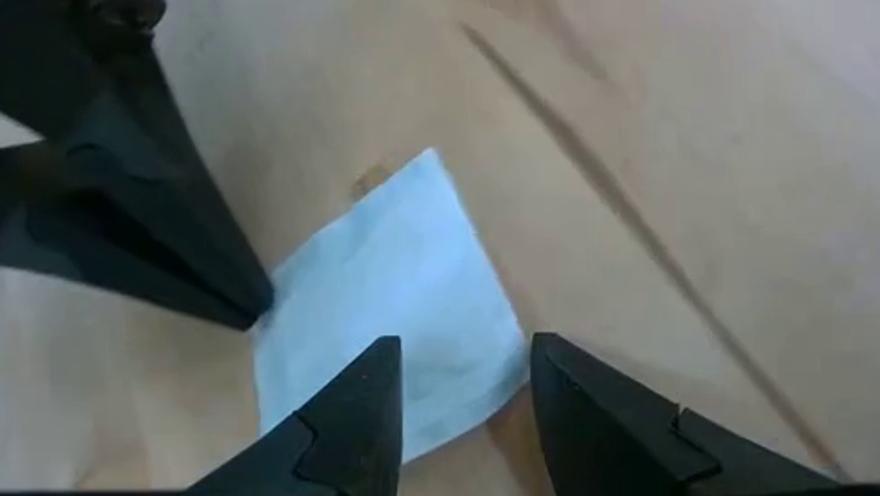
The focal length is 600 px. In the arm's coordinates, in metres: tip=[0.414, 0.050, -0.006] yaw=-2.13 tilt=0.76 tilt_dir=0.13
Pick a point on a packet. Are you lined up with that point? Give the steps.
Packet: at (456, 371)
Where the gripper would land if lowered vertically: (486, 370)
Gap right in the image ~ -0.006 m
Gap up in the image ~ 0.000 m
Image right, in the arm's axes = (cos(yaw), sin(yaw)) = (cos(-2.13), sin(-2.13)) = (-0.531, -0.848)
Image up, in the arm's axes = (-sin(yaw), cos(yaw)) = (0.848, -0.531)
Move = gap right * image right + gap up * image up = -0.006 * (-0.531, -0.848) + 0.000 * (0.848, -0.531) = (0.003, 0.005) m
Goal = tip + move = (0.414, 0.050) + (0.003, 0.005) = (0.417, 0.055) m
Length of the move = sqrt(0.003**2 + 0.005**2) = 0.006 m
Lined up (within 0.02 m)? 0.006 < 0.02, so yes
